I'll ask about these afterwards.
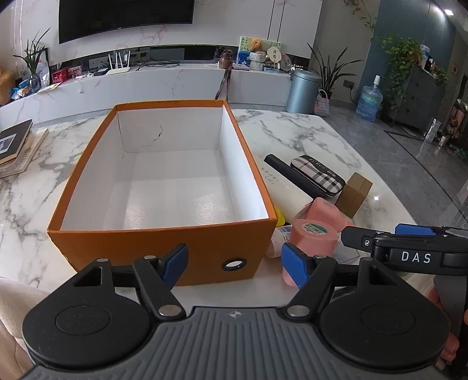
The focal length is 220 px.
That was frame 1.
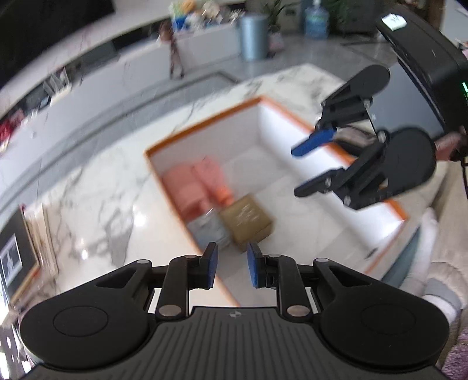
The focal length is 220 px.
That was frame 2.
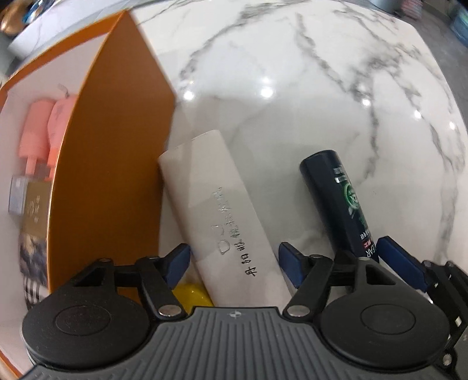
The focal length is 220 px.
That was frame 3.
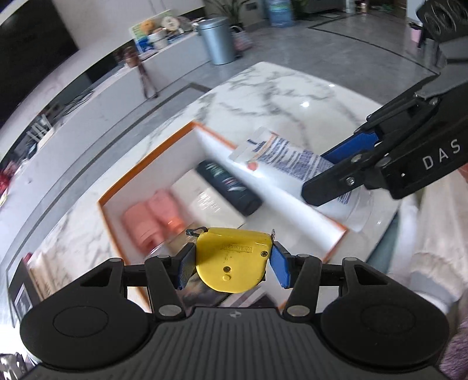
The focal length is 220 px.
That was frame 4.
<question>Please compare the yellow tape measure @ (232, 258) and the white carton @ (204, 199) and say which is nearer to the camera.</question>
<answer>The yellow tape measure.</answer>
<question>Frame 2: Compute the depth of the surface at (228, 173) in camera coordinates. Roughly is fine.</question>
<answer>0.4 m.</answer>
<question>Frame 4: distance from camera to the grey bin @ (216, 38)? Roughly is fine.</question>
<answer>1.4 m.</answer>
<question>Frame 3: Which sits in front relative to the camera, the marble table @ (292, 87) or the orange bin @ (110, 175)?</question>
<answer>The orange bin.</answer>
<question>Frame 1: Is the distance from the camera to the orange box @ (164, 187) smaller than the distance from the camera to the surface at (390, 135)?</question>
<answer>Yes.</answer>
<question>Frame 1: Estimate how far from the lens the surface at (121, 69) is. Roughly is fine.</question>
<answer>1.4 m.</answer>
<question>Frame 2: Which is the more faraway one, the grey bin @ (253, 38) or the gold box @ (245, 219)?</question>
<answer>The grey bin.</answer>
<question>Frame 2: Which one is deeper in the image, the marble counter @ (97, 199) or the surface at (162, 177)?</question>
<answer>The marble counter @ (97, 199).</answer>
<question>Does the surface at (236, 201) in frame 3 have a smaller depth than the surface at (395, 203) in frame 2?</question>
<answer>Yes.</answer>
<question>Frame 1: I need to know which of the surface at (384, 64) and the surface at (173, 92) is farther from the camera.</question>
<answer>The surface at (384, 64).</answer>
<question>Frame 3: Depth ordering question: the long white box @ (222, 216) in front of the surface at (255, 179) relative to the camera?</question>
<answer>Yes.</answer>
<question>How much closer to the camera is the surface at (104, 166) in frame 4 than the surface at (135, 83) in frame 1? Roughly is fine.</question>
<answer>0.2 m.</answer>
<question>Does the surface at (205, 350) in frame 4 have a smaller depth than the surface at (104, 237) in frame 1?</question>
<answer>Yes.</answer>
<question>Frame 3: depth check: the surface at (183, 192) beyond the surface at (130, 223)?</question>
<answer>Yes.</answer>
